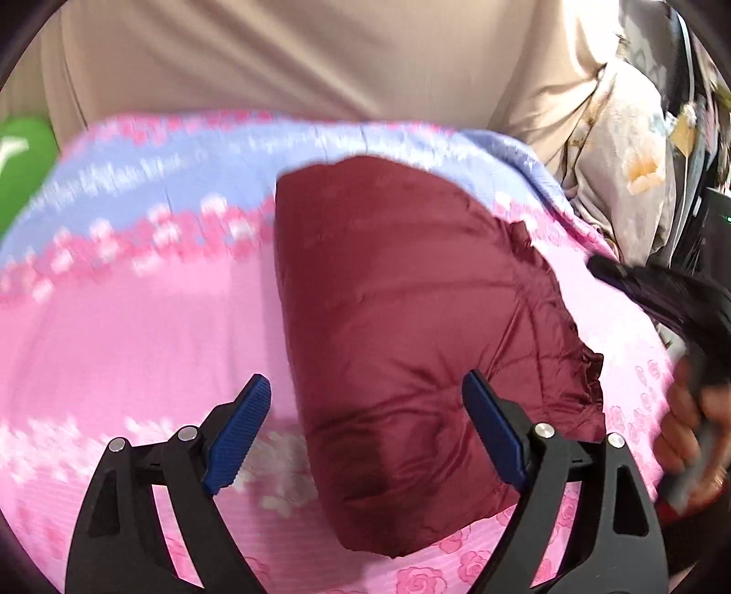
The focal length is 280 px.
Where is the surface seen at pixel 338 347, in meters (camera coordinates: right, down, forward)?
(-0.015, 0.026, 0.150)

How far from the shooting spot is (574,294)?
35.0 cm

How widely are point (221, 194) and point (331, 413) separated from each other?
34.5 cm

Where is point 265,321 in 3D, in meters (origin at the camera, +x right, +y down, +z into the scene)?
(-0.090, 0.020, 0.240)

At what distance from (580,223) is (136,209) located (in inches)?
32.90

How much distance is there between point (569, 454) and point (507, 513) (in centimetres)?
16.7

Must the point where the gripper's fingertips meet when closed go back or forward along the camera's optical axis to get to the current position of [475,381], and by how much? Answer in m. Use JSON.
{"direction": "back", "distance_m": 0.035}

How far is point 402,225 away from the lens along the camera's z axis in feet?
0.629

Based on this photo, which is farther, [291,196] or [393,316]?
[291,196]

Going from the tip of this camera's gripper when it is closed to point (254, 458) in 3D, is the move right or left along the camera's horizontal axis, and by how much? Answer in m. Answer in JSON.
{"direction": "left", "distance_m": 0.078}

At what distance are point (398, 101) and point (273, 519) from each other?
0.682 m

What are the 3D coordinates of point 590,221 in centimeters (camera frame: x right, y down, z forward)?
(54.1, -18.6, 49.1)

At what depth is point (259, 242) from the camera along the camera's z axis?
30.4 cm

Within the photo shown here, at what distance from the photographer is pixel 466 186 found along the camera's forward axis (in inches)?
18.07

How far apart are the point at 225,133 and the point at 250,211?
0.780 feet

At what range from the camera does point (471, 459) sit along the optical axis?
0.417ft

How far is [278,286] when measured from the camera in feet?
0.873

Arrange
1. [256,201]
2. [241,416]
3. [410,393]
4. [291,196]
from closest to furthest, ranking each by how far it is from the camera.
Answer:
[241,416] < [410,393] < [291,196] < [256,201]

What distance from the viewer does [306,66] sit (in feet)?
1.220

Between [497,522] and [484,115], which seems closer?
[497,522]

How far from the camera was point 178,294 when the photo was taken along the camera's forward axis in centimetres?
23.6

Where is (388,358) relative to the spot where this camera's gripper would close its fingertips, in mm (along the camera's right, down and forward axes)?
(12, -4, 12)

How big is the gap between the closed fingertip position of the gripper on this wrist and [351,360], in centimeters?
1.5

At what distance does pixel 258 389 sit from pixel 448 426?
99mm

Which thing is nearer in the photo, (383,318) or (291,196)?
(383,318)

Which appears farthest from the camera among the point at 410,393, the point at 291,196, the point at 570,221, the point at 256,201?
the point at 570,221

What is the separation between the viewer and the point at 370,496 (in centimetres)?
11.0
